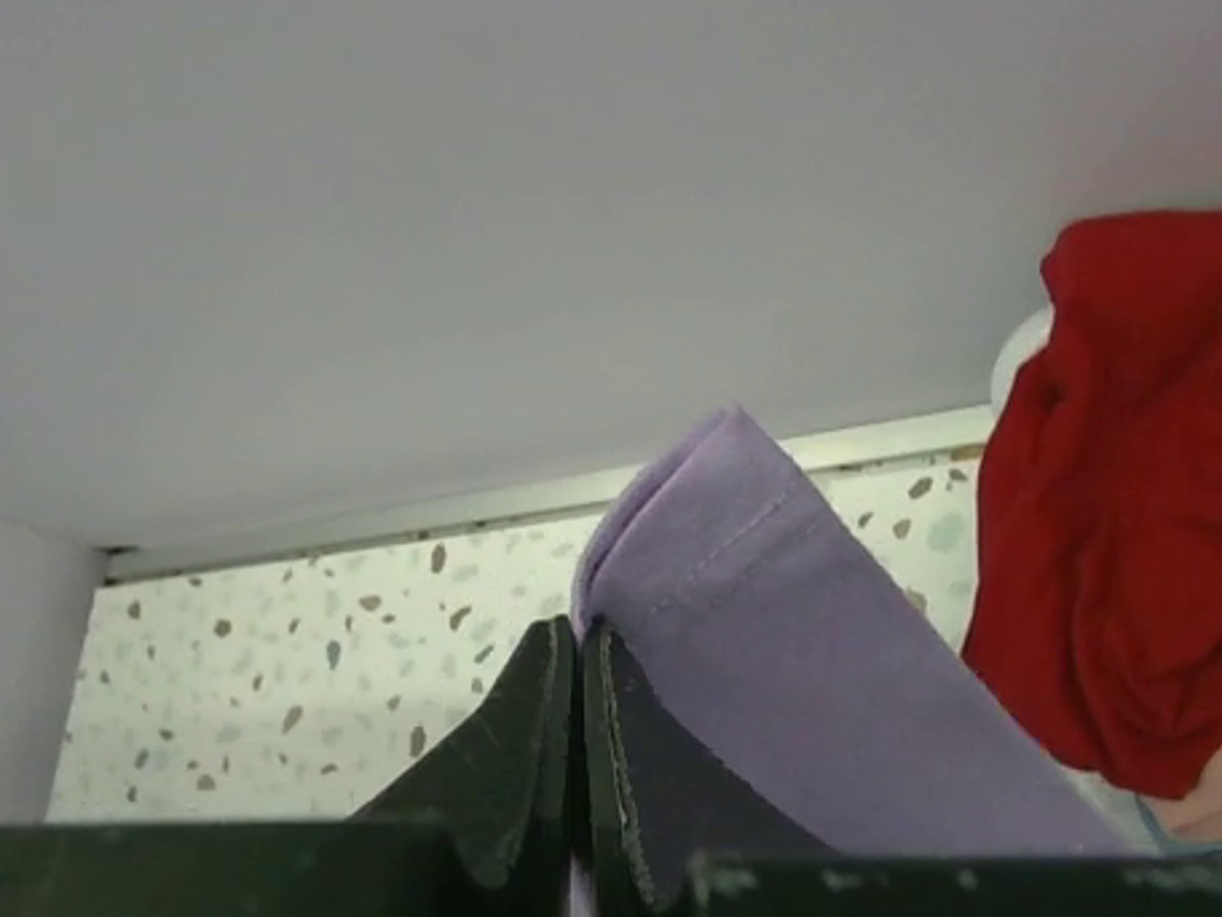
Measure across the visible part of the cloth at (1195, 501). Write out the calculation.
Physical size ≈ 20.0 cm
Endpoints: (1195, 213), (1195, 781)
Size in the image = 781 - 213 = 568 px
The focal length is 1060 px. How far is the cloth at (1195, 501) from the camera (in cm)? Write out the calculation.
Distance from the camera = focal length * physical size / size in the image = 1060 * 20.0 / 568 = 37.3 cm
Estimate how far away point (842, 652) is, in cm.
16.1
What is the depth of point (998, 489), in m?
0.40
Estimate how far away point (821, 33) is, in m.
0.33
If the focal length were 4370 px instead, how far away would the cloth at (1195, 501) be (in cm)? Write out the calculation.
Distance from the camera = focal length * physical size / size in the image = 4370 * 20.0 / 568 = 153.9 cm
